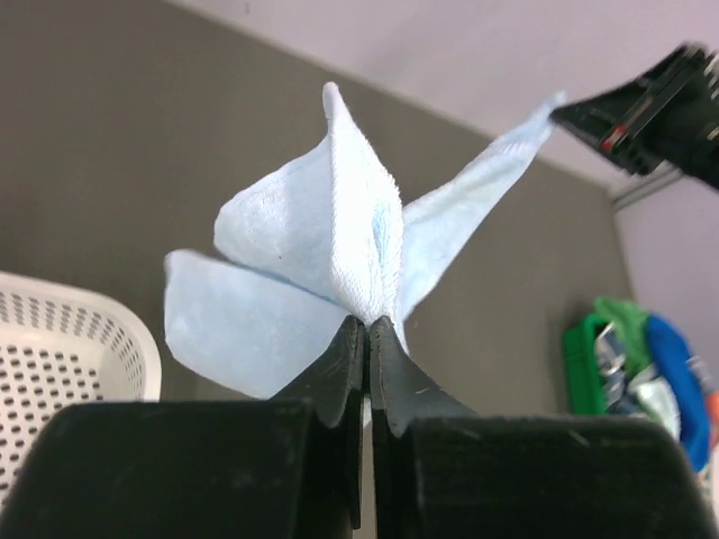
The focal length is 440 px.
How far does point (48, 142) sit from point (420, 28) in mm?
504

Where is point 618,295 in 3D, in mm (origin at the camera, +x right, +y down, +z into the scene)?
(485, 49, 834)

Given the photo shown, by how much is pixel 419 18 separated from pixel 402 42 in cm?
4.3

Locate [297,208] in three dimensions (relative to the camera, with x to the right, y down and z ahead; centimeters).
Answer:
(-2.7, -2.5, 17.6)

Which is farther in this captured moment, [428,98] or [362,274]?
[428,98]

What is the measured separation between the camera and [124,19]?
55.7 centimetres

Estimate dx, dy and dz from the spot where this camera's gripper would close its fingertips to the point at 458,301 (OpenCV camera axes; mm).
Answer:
(136, 27, 492)

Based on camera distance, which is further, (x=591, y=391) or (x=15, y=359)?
(x=591, y=391)

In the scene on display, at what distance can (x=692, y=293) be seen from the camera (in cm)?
81.7

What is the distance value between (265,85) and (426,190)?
0.284 meters

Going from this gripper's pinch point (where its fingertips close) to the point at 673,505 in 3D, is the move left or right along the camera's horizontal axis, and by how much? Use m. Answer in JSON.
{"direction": "right", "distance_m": 0.020}

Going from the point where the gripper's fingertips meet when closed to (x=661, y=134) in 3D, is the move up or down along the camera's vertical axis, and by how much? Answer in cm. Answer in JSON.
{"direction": "up", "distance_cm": 13.0}

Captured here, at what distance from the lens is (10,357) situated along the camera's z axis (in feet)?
1.242

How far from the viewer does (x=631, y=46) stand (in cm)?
65.7

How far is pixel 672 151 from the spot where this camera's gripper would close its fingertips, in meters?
0.338

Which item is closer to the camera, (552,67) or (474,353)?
(474,353)

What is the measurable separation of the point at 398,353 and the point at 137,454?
8.0cm

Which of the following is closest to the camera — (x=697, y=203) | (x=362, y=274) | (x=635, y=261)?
(x=362, y=274)

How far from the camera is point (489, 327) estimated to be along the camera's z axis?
2.137 ft

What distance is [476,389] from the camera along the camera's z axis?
60.0 centimetres

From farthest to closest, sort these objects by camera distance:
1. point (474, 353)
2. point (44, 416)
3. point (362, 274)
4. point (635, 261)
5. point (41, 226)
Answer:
point (635, 261)
point (474, 353)
point (41, 226)
point (44, 416)
point (362, 274)

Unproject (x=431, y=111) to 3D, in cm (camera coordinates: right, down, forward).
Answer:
(11.7, -27.9, 77.0)

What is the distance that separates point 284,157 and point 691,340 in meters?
0.794

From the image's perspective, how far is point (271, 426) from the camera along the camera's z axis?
33mm

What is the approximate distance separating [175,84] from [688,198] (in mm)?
943

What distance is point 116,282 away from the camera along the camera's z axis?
0.442 m

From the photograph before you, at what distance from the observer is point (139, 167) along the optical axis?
0.497 meters
